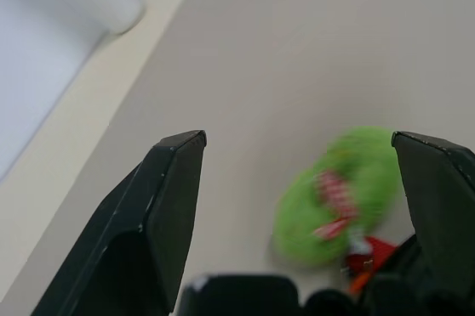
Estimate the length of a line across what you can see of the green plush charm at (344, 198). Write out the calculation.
Real span ≈ 4.7 cm
Opposite edges: (309, 169), (375, 225)
Span in pixels = √((375 - 309)² + (225 - 169)²) = 87 px
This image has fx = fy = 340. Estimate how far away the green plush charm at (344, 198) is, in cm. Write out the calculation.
Depth = focal length · real span / span in pixels = 340 · 4.7 / 87 = 18.4 cm
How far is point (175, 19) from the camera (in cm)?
50.1
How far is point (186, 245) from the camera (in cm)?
7.9
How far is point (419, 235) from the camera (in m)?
0.086
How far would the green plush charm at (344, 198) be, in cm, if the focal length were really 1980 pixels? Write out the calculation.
Depth = focal length · real span / span in pixels = 1980 · 4.7 / 87 = 107.0 cm
